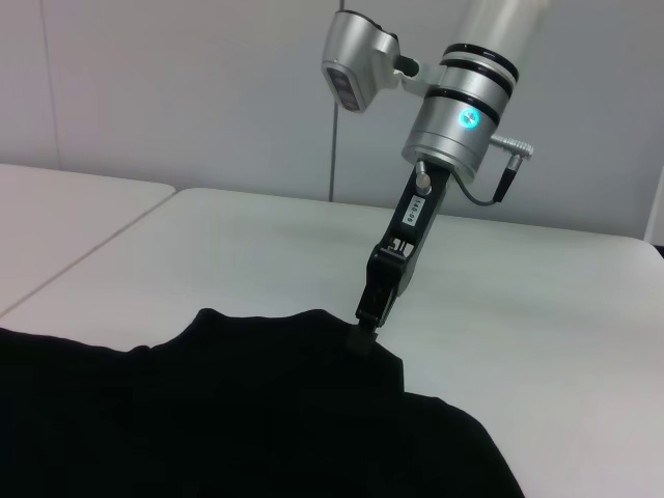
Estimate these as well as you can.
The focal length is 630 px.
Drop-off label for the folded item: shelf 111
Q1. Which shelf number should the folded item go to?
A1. It should go to shelf 111.

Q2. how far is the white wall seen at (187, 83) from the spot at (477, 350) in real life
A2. ~49 centimetres.

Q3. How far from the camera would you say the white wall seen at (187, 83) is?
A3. ~77 centimetres.

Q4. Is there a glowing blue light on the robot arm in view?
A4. Yes, a blue light is glowing on the silver part of the arm.

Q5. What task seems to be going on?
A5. Handling or folding black cloth

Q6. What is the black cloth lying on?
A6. A white table

